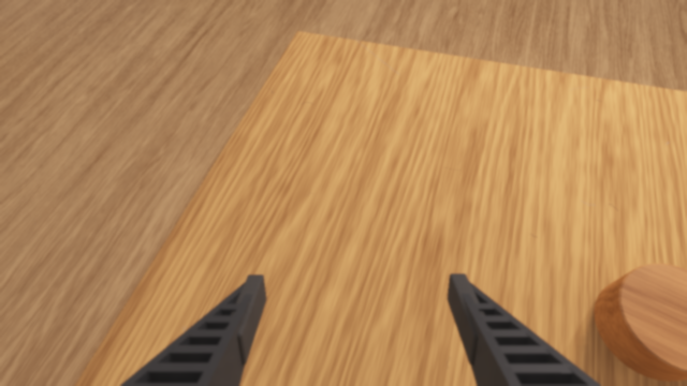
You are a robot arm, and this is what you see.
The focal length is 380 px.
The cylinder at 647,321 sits 0.14m from the gripper's fingertips.
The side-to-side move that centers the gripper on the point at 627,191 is 0.16m right.
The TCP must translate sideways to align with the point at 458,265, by 0.06m right.
